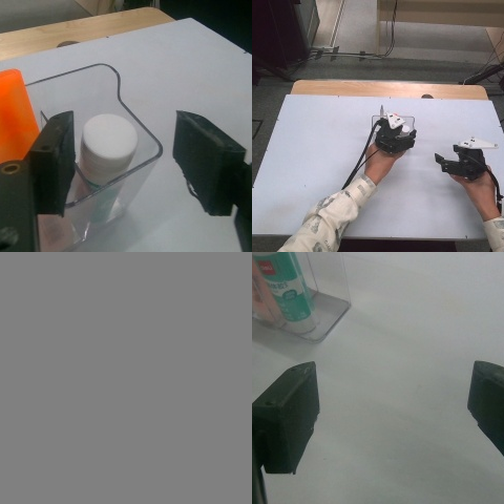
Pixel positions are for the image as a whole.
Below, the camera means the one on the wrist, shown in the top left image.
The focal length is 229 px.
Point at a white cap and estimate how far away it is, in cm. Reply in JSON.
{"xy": [108, 143], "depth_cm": 9.9}
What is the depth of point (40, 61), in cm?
29.4
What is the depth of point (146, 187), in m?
0.20
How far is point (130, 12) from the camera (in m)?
0.47
